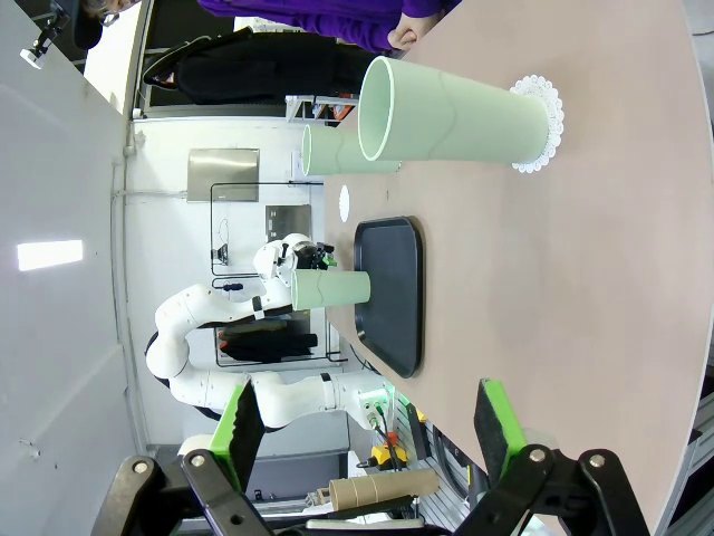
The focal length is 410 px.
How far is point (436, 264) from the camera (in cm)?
55.8
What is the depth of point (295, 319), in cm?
442.6
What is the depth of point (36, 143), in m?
1.973
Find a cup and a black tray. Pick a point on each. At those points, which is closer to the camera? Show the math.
Cup: pixel (420, 112), depth ≈ 27.8 cm
Black tray: pixel (387, 245), depth ≈ 73.0 cm
Depths: 27.8 < 73.0
Answer: cup
